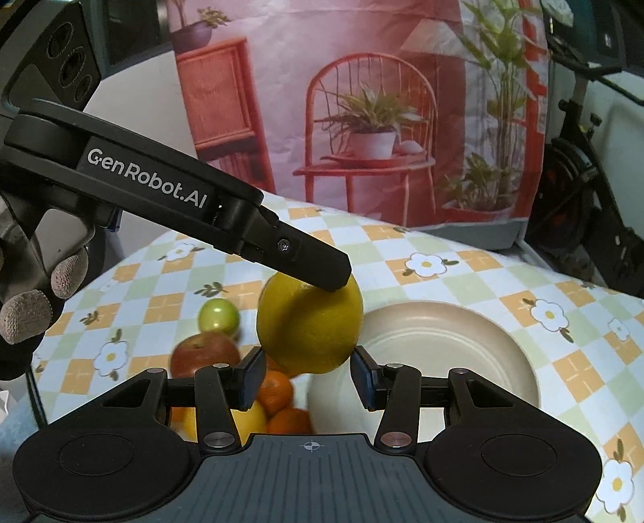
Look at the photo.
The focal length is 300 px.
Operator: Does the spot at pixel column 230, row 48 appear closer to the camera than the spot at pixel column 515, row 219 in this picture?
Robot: Yes
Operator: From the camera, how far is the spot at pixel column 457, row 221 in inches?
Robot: ~39.7 inches
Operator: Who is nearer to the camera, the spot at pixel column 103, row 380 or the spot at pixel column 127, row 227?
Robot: The spot at pixel column 103, row 380
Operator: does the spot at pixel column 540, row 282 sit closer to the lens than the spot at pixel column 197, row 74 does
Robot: Yes
